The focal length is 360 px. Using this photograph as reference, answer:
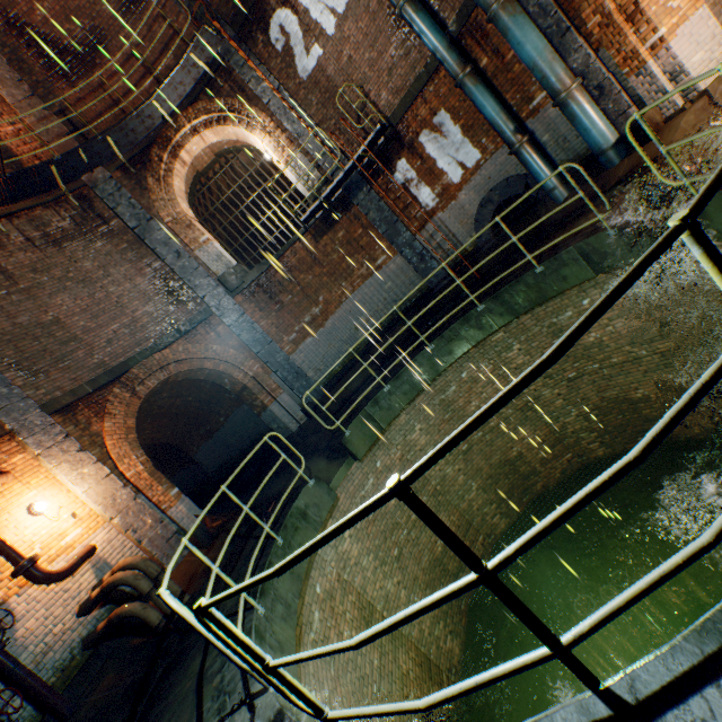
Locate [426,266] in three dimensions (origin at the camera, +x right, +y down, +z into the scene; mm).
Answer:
(2040, -2911, 11156)

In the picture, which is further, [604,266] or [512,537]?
[512,537]

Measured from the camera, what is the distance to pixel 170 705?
4070 millimetres

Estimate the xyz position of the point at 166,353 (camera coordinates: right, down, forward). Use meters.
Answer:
(-5.37, -0.20, 9.96)

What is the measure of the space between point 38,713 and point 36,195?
11231 millimetres

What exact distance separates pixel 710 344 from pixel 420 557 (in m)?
6.98

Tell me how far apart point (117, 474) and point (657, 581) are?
9524mm

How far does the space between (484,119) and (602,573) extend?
483 inches

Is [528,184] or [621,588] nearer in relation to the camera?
[528,184]

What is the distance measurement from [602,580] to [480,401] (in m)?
6.27

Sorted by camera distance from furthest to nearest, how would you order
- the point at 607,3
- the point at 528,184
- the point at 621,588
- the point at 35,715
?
1. the point at 621,588
2. the point at 528,184
3. the point at 607,3
4. the point at 35,715

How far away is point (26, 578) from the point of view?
18.8 ft

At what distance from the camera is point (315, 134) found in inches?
403

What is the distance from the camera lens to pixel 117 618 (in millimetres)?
5723

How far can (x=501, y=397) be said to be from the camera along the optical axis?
4.19 ft

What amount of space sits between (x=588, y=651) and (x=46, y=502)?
13.4 m

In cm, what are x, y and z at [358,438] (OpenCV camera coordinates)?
(-6, 176, 820)

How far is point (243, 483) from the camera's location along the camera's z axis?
14.1m

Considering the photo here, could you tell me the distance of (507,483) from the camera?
372 inches

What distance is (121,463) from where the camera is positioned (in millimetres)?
8109

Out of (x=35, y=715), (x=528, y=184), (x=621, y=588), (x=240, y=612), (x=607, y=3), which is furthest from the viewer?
(x=621, y=588)

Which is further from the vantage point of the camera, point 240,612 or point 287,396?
point 287,396

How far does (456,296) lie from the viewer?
10.2 metres
